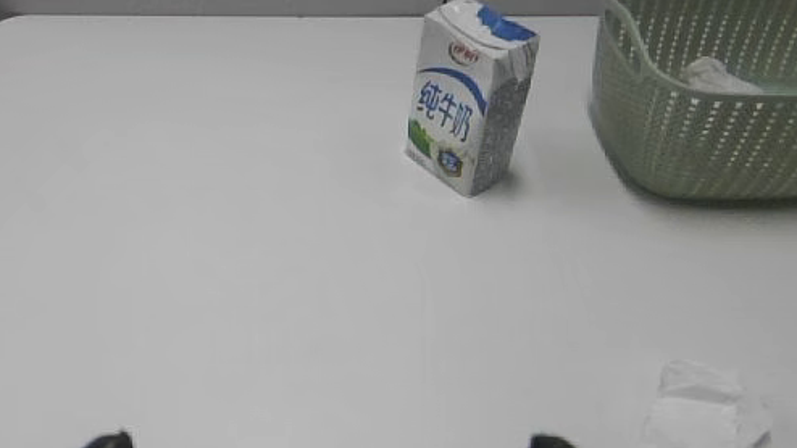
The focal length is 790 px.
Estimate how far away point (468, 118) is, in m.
0.48
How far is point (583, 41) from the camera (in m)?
0.65
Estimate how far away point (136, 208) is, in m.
0.52
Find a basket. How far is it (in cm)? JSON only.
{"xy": [680, 139], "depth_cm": 46.9}
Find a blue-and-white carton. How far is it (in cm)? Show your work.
Position in the image: (475, 66)
Edge pixels: (448, 185), (487, 7)
Span in pixels = sqrt((487 - 448)**2 + (185 - 7)**2) = 182 px
Actual span ~ 11.2 cm
Distance from the camera = focal length * actual span / span in pixels = 790 * 11.2 / 182 = 48.6 cm
